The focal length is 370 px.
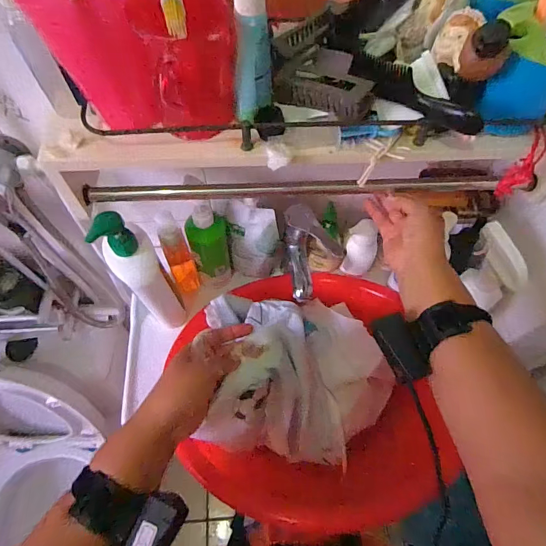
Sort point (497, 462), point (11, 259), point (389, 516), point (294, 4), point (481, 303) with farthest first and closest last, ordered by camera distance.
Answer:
point (294, 4) → point (11, 259) → point (481, 303) → point (389, 516) → point (497, 462)

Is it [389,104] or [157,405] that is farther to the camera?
[389,104]

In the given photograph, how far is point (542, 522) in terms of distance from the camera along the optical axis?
0.883 feet

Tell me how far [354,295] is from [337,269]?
0.234 feet

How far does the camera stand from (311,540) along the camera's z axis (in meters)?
0.45

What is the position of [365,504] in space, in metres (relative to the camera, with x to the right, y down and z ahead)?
(0.118, 0.295, 0.476)

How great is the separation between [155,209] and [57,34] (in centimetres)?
25.5

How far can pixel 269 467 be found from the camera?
21.51 inches

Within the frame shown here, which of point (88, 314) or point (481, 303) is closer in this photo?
point (481, 303)

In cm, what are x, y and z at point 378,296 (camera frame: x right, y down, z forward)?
(18.6, 4.1, 65.6)

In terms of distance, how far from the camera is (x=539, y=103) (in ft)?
1.24

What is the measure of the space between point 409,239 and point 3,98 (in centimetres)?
49.4

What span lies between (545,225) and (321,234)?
291 millimetres

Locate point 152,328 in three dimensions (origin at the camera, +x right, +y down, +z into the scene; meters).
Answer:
(-0.213, 0.098, 0.659)

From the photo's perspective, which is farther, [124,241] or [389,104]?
[124,241]

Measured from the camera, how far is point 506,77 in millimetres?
361

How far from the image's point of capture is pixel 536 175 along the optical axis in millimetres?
479

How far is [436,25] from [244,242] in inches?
14.75

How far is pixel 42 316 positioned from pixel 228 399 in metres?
0.47

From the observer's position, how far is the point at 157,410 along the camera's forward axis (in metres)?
0.34

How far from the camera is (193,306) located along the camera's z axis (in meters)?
0.69

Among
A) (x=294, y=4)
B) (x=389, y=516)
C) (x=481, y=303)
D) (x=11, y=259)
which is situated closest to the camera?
(x=389, y=516)

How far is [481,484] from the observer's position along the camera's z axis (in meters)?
0.31
